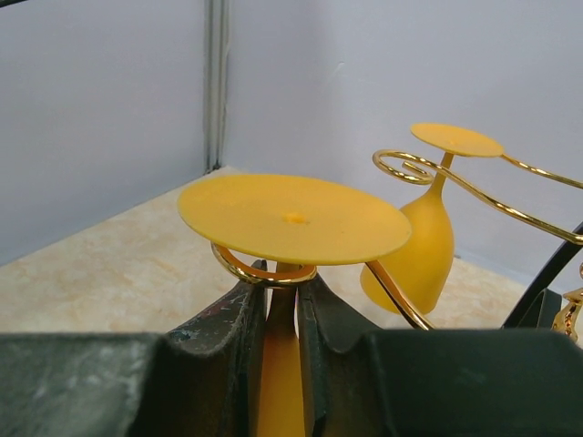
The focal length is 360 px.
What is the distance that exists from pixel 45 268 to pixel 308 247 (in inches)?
19.19

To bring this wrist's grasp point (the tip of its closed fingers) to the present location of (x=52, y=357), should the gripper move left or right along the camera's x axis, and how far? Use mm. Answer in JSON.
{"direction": "left", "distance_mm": 18}

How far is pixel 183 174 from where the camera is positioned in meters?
0.776

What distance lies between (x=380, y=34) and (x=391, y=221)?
1.780 ft

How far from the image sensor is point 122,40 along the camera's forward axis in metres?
0.553

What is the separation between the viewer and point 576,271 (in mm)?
553

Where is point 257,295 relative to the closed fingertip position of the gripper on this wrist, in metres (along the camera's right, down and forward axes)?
(-0.007, 0.003, -0.039)

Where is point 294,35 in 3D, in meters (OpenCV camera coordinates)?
(0.006, -0.334, 0.639)

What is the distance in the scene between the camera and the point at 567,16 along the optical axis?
1.470ft

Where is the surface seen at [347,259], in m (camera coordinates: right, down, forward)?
(0.016, 0.011, 0.102)

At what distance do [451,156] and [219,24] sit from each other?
22.64 inches

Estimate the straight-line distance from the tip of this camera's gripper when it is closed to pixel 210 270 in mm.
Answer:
374

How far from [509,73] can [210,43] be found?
1.712 ft

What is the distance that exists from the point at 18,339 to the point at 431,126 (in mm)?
329

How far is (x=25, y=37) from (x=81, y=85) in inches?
3.41

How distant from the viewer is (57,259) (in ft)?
1.565

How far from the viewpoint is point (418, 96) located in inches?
22.67

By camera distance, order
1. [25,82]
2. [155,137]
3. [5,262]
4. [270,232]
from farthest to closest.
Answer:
[155,137] > [5,262] > [25,82] > [270,232]

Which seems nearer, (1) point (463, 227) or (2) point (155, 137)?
(1) point (463, 227)

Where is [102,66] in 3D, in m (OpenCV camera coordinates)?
(-0.290, -0.238, 0.542)

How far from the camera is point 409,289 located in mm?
331

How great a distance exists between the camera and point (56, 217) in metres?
0.564

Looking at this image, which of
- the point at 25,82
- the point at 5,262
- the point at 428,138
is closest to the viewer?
the point at 428,138

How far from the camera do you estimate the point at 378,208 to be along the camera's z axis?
5.40 inches

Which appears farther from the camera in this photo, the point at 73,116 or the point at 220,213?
the point at 73,116

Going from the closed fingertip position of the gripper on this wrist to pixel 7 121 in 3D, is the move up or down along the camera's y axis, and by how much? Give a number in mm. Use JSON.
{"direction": "up", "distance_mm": 151}

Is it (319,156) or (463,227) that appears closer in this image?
(463,227)
